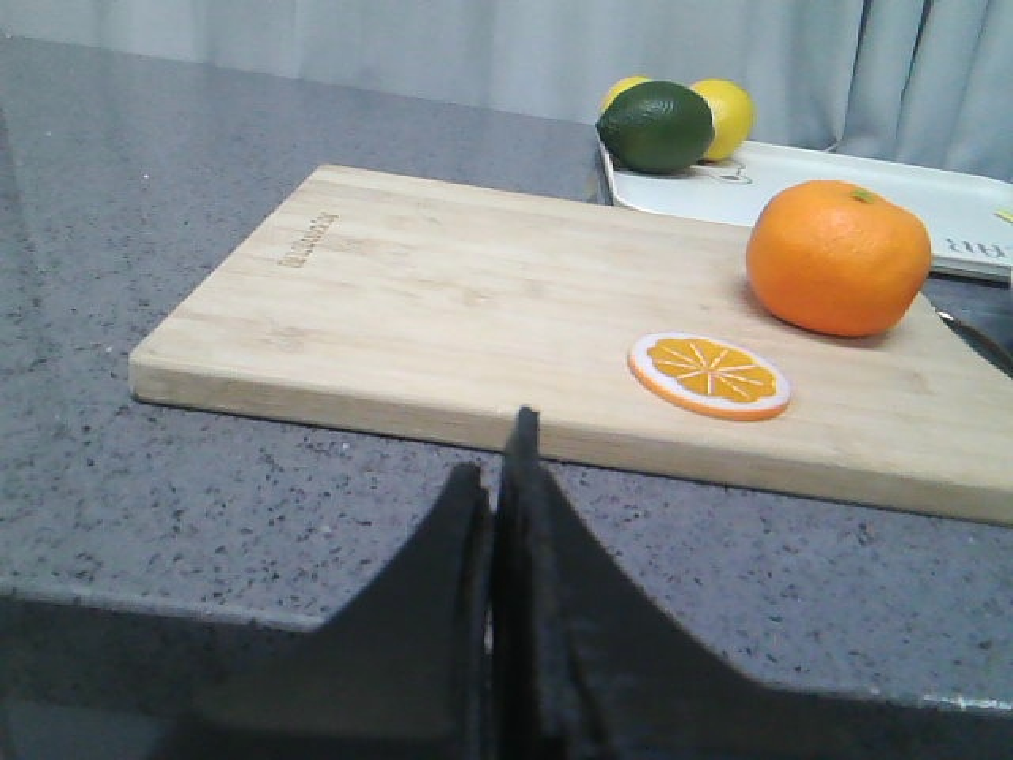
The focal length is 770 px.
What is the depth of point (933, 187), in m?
0.690
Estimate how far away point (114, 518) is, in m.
0.207
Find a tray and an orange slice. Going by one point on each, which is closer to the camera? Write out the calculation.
Tray: at (730, 190), depth ≈ 59.4 cm
Orange slice: at (708, 376), depth ≈ 28.0 cm
Compare the depths: 28.0 < 59.4
Answer: orange slice
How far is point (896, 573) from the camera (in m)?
0.230
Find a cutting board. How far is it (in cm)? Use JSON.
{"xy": [409, 307], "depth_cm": 30.6}
